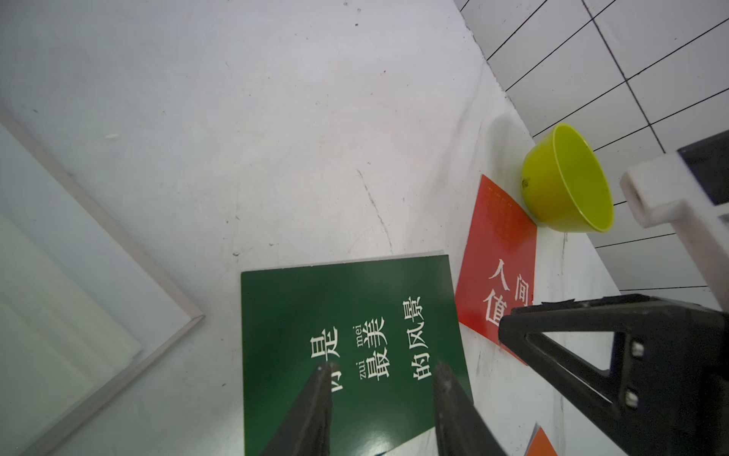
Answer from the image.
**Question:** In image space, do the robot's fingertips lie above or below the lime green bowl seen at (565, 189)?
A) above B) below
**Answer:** B

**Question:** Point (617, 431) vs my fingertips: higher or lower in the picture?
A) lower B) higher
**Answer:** A

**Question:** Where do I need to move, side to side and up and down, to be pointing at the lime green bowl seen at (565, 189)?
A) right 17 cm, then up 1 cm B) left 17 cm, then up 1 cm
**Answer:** A

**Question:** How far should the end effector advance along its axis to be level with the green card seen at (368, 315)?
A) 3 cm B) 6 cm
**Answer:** B

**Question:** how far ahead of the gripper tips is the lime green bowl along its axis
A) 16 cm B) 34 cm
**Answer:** A

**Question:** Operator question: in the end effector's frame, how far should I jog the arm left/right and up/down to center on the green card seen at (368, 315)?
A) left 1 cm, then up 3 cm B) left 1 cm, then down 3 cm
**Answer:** B

